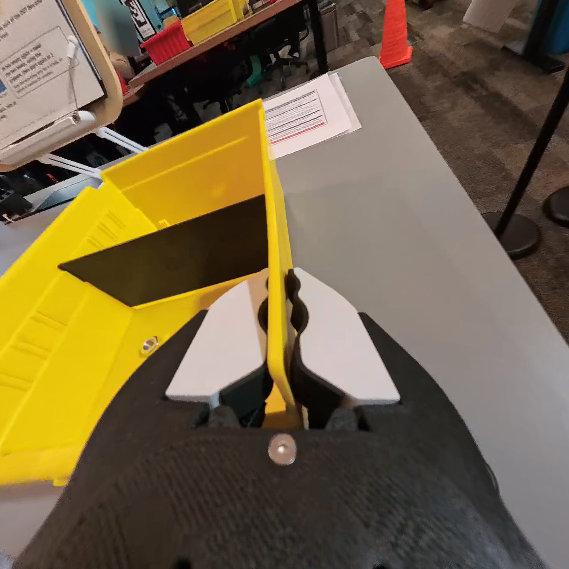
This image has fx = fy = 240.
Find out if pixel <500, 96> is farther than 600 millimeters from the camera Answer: yes
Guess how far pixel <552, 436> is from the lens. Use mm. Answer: Its depth is about 117 millimeters.
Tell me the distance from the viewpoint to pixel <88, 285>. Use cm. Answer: That's 22.8 centimeters.
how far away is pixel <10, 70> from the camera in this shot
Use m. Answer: Pixel <10, 70> sits about 0.344 meters away.
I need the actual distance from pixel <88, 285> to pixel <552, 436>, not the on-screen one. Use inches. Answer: I'd say 13.6 inches.
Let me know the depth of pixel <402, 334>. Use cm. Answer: 16.8 centimeters or so.
